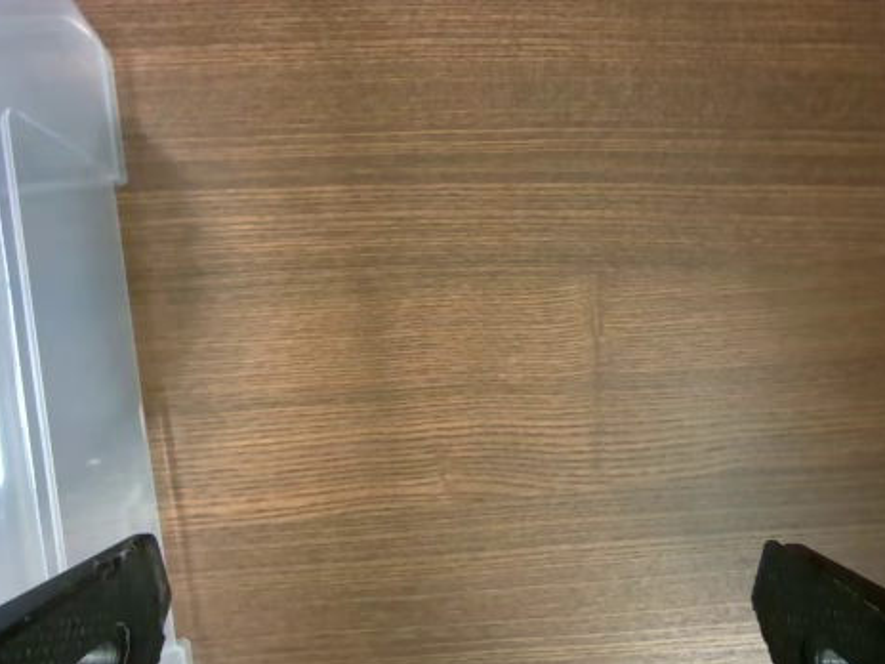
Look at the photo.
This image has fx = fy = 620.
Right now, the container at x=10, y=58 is 0.181 metres from the gripper tips.
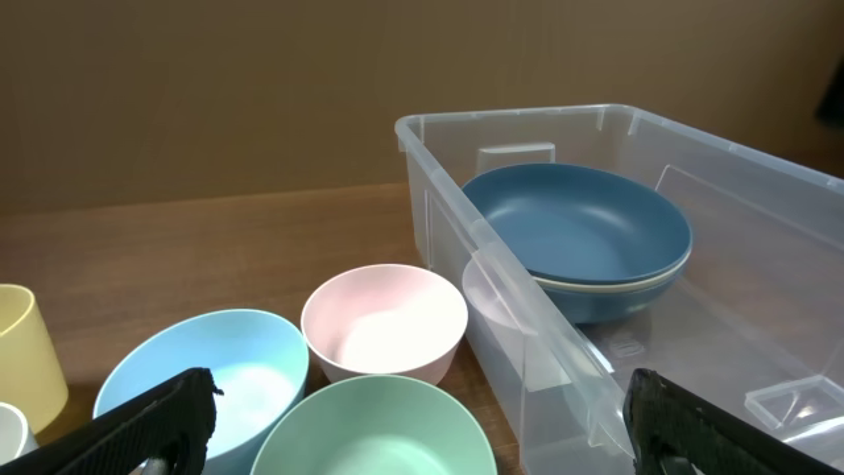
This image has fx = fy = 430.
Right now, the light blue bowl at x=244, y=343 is 0.258 metres from the gripper tips.
